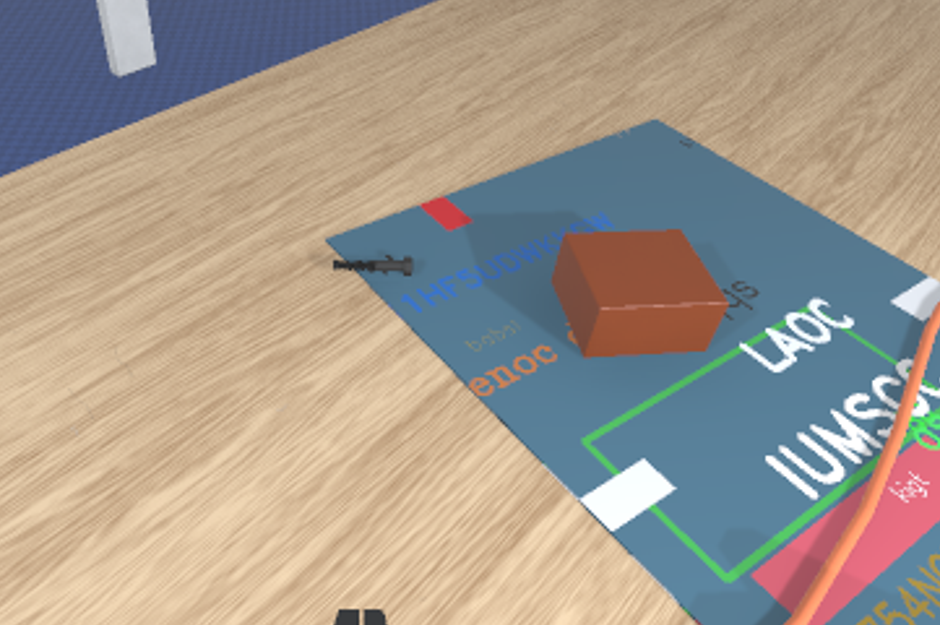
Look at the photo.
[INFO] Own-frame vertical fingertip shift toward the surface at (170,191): Up
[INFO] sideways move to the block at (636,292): Right by 12.3 cm
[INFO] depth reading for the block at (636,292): 35.9 cm
